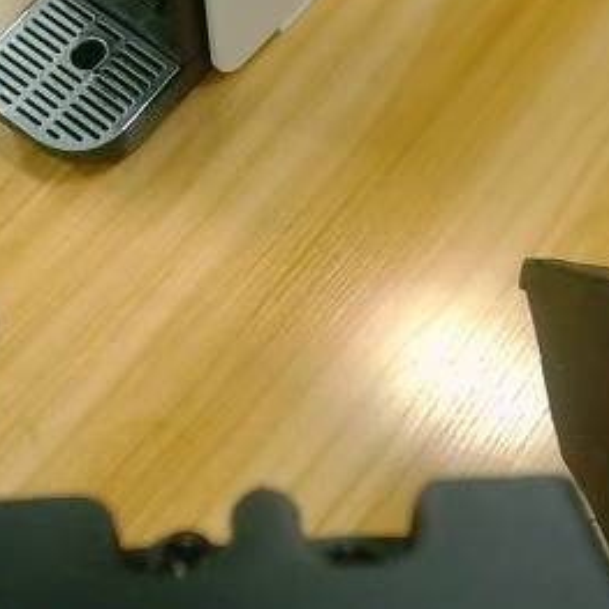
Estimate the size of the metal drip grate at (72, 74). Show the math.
True size ≈ 7.3 cm
Opposite edges: (28, 136), (111, 22)
Apparent size = √((111 − 28)² + (136 − 22)²) = 141 px
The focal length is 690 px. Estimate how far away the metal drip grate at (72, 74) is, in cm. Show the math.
Distance from the camera = focal length × true size / apparent size = 690 × 7.3 / 141 = 35.7 cm
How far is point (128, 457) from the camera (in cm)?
31.5
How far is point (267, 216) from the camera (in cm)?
34.6
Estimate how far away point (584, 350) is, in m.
0.10
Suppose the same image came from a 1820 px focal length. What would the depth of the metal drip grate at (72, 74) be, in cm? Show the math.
Distance from the camera = focal length × true size / apparent size = 1820 × 7.3 / 141 = 94.2 cm
